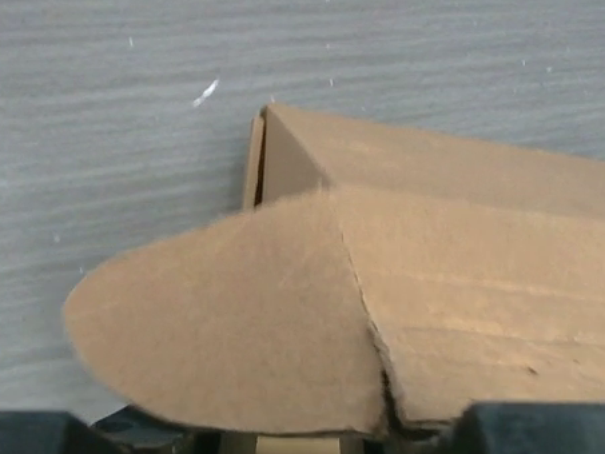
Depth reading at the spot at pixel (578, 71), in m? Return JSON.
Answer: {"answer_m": 0.403}
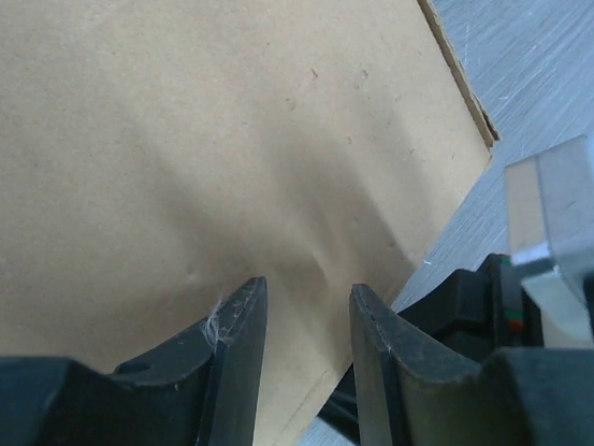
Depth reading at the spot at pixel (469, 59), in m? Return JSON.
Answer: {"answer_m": 0.289}
